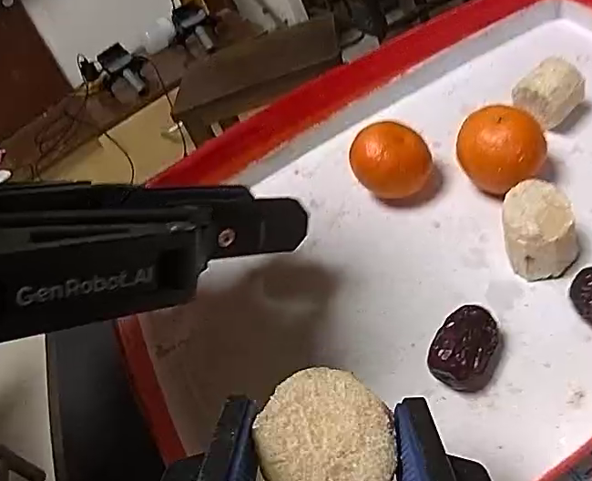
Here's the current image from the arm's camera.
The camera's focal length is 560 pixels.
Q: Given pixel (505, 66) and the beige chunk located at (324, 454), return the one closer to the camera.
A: The beige chunk located at (324, 454) is nearer.
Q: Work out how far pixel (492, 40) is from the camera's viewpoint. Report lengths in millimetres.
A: It's about 296 millimetres away.
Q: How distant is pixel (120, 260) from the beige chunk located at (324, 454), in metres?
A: The distance is about 0.059 metres.
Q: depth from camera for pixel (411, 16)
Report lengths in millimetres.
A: 1343 millimetres.
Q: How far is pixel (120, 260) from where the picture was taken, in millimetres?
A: Maybe 117 millimetres.
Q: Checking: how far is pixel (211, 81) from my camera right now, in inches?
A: 46.2 inches from the camera.
